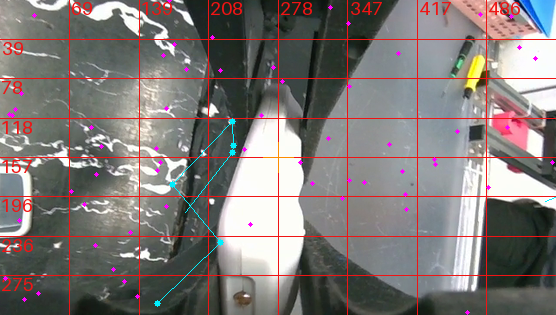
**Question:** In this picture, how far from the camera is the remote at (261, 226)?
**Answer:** Approx. 10.5 cm.

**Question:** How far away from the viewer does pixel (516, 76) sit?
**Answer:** Approx. 216.4 cm.

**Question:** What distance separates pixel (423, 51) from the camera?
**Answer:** Approx. 62.9 cm.

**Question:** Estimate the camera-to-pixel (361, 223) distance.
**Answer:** Approx. 51.8 cm.

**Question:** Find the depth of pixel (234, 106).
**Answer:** Approx. 15.0 cm.

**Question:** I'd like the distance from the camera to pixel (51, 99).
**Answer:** Approx. 31.3 cm.

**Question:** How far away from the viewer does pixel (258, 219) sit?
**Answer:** Approx. 10.6 cm.

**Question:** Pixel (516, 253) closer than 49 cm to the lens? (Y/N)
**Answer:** N.

